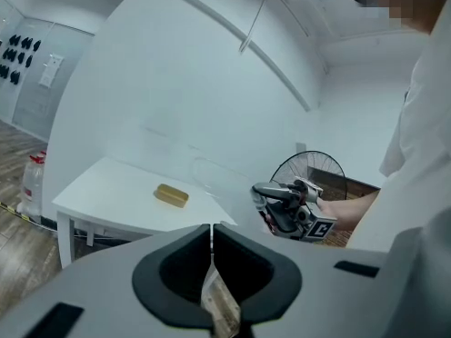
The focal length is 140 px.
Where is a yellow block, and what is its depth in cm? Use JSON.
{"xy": [172, 195], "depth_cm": 63.7}
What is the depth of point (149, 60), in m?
0.740
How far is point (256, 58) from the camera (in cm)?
105.0
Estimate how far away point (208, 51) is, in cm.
87.6
